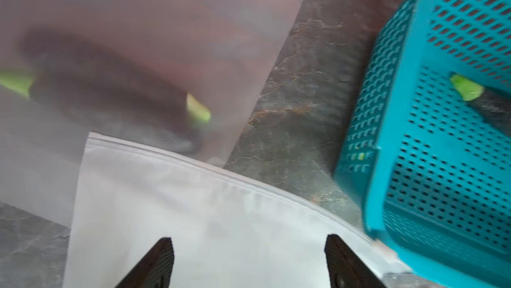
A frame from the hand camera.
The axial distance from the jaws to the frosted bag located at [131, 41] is 0.166 m.
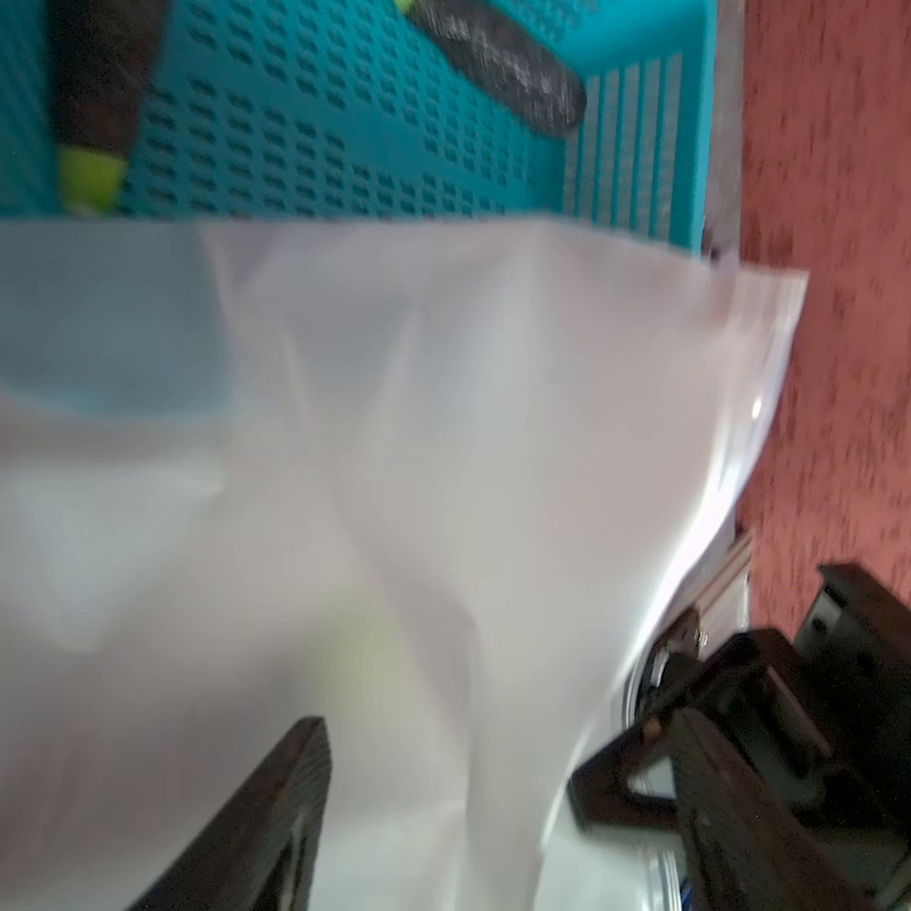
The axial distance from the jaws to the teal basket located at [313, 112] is 0.232 m.
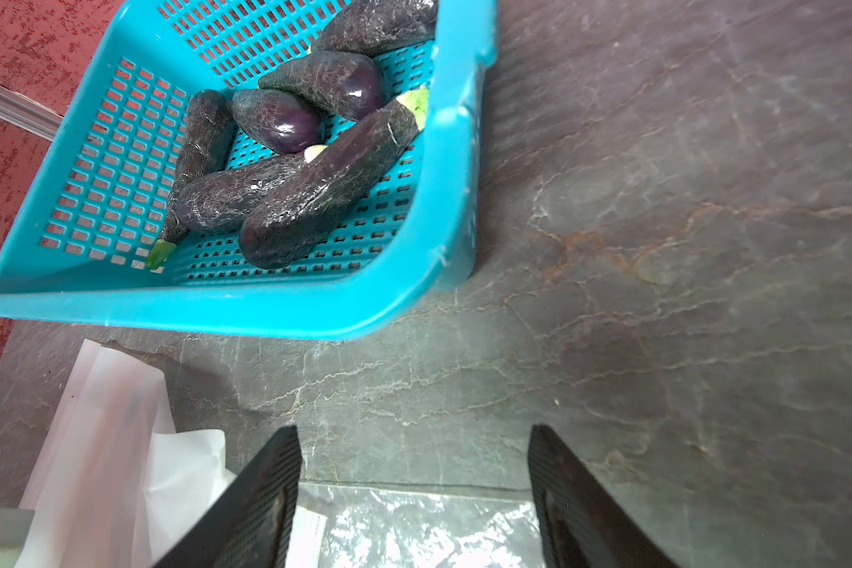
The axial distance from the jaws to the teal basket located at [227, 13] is 0.274 m.
